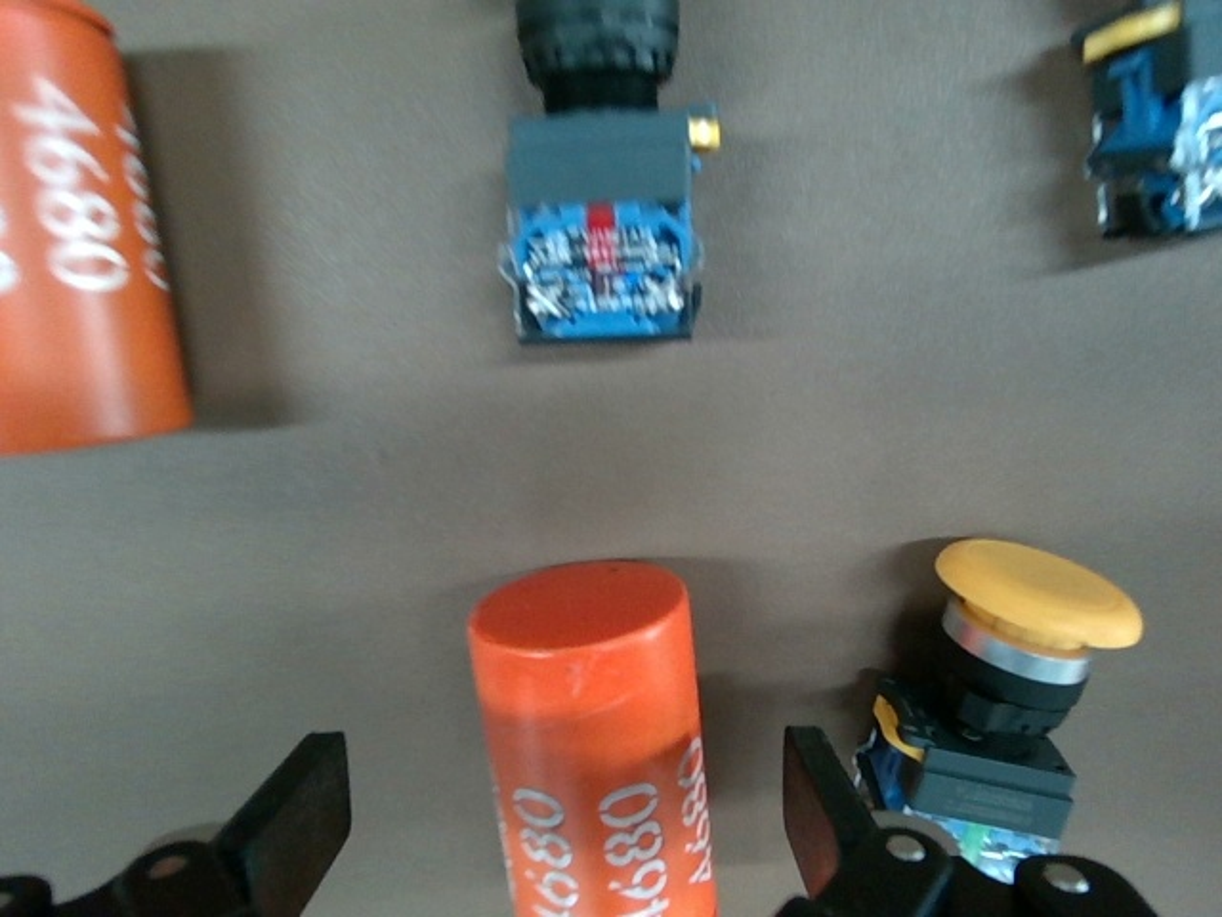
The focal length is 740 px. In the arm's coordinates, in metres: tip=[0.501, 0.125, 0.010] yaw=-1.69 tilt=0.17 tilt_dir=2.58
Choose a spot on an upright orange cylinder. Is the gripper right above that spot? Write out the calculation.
Upright orange cylinder: pixel (589, 726)
Going straight down, the gripper lands at: (570, 746)
Gap right in the picture ≈ 0.008 m
Gap up in the picture ≈ 0.019 m
Picture right, in the arm's axes = (cos(yaw), sin(yaw)) = (cos(-1.69), sin(-1.69)) = (-0.119, -0.993)
Picture up, in the arm's axes = (-sin(yaw), cos(yaw)) = (0.993, -0.119)
Move = gap right × picture right + gap up × picture up = 0.008 × (-0.119, -0.993) + 0.019 × (0.993, -0.119) = (0.018, -0.010) m
New position = tip + move = (0.501, 0.125) + (0.018, -0.010) = (0.519, 0.115) m
Distance to move = √(0.018² + (-0.010)²) = 0.021 m
Lined up (within 0.02 m)? 0.021 ≥ 0.02, so no
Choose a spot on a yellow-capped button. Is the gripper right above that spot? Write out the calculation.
Yellow-capped button: pixel (1012, 692)
Going straight down, the gripper lands at: (570, 746)
Gap right in the picture ≈ 0.090 m
Gap up in the picture ≈ 0.019 m
Picture right, in the arm's axes = (cos(yaw), sin(yaw)) = (cos(-1.69), sin(-1.69)) = (-0.119, -0.993)
Picture up, in the arm's axes = (-sin(yaw), cos(yaw)) = (0.993, -0.119)
Move = gap right × picture right + gap up × picture up = 0.090 × (-0.119, -0.993) + 0.019 × (0.993, -0.119) = (0.008, -0.092) m
New position = tip + move = (0.501, 0.125) + (0.008, -0.092) = (0.509, 0.033) m
Distance to move = √(0.008² + (-0.092)²) = 0.092 m
Lined up (within 0.02 m)? 0.092 ≥ 0.02, so no
